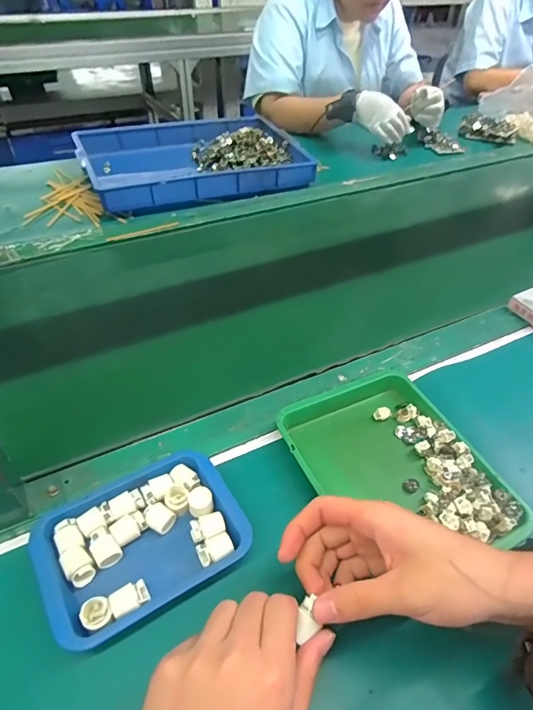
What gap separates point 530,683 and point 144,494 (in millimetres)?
314

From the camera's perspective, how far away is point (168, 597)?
341 mm

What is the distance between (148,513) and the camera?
1.252 feet

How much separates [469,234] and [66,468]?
119.7 cm

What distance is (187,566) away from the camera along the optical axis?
358 mm

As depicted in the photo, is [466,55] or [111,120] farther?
[111,120]

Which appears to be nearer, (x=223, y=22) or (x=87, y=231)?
(x=87, y=231)

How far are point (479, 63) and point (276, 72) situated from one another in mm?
668

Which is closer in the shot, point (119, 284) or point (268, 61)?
point (119, 284)

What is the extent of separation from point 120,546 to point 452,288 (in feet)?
2.89

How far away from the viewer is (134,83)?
1.74 meters

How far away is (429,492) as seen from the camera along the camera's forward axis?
1.325ft

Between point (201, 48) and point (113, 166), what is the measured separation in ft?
2.52

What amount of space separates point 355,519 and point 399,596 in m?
0.06

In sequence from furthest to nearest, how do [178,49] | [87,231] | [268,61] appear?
[178,49] > [268,61] > [87,231]

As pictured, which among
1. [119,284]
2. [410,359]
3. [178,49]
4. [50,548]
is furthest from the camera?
[178,49]

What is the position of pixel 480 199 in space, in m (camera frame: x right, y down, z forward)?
(0.573, -0.414, 1.204)

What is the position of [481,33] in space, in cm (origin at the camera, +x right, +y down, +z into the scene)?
(58.9, -87.5, 125.5)

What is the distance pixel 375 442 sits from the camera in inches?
17.98

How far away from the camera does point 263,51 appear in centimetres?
105.2

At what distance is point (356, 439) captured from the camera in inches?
18.18

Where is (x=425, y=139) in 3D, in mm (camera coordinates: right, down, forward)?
(373, -502, 1066)

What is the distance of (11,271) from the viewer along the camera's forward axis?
0.65m
